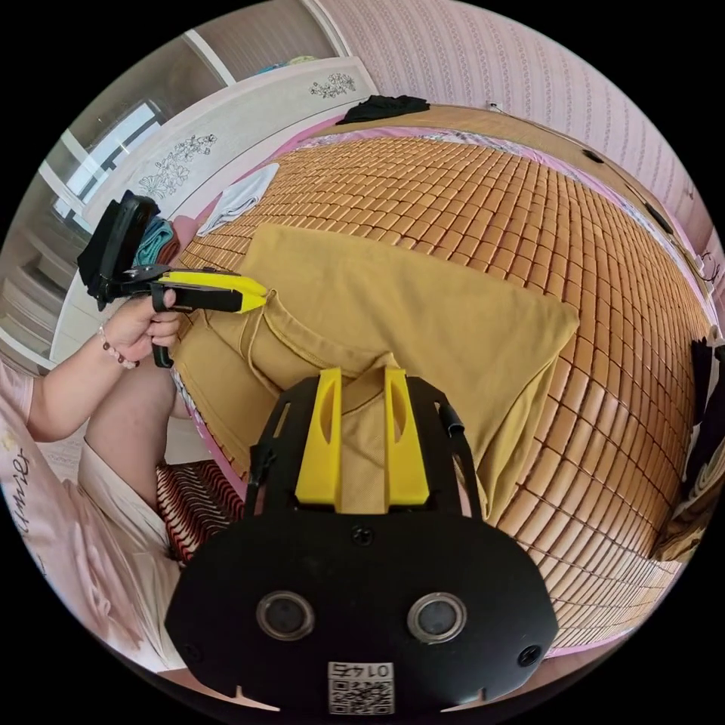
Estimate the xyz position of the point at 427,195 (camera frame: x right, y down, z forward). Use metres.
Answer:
(0.113, -0.309, 0.290)

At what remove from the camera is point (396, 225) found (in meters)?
0.28

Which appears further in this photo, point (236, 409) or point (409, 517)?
point (236, 409)

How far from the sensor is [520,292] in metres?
0.18

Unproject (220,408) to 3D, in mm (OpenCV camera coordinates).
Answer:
(-195, 52, 246)

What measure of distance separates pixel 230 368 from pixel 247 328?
2.42 inches

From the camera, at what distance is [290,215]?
0.36m

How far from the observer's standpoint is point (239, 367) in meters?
0.26

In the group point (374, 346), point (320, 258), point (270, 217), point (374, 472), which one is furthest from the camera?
point (270, 217)

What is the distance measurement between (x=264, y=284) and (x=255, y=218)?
1.025ft

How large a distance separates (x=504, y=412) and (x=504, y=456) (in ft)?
0.12

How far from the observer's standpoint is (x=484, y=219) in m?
0.25

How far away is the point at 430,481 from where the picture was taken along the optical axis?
0.06 m

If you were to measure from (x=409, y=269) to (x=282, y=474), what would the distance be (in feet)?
0.80

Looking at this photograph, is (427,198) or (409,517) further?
(427,198)

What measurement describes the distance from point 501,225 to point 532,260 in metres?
0.08

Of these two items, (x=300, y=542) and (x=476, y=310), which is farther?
(x=476, y=310)

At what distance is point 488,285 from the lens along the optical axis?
0.20 m

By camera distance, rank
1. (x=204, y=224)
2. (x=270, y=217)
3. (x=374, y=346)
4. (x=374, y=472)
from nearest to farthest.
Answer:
(x=374, y=472) < (x=374, y=346) < (x=270, y=217) < (x=204, y=224)

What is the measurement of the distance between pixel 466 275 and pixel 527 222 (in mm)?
193

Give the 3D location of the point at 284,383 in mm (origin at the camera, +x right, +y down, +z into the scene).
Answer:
(-88, 15, 224)

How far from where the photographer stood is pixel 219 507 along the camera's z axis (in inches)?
11.91

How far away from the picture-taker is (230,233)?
1.385ft
